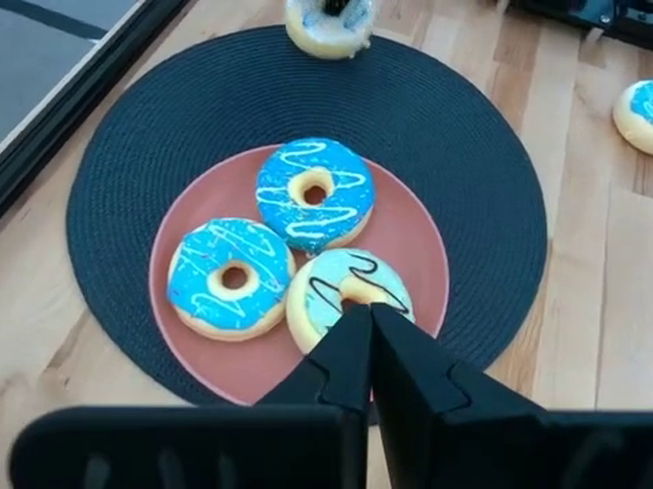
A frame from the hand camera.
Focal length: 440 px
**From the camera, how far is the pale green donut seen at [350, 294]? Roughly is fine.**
About 283 mm

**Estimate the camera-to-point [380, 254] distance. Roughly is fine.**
About 330 mm

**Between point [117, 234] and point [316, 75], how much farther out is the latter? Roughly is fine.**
About 94 mm

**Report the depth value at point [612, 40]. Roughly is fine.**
About 497 mm

